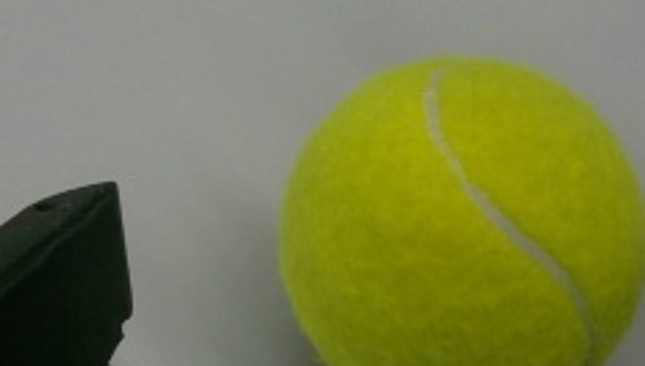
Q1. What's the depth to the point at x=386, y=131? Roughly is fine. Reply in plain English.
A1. The point at x=386, y=131 sits about 0.09 metres away.

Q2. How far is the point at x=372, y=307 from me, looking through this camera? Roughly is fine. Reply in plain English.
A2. It's roughly 0.08 metres from the lens.

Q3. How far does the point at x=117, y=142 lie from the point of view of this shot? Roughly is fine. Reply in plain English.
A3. About 0.16 metres from the camera.

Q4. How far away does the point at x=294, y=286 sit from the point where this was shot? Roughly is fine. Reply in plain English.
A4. Estimated at 0.10 metres.

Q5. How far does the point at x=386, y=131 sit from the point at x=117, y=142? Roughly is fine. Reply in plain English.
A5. Around 0.10 metres, point to point.

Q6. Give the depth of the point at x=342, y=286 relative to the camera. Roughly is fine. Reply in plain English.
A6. Roughly 0.09 metres from the viewpoint.

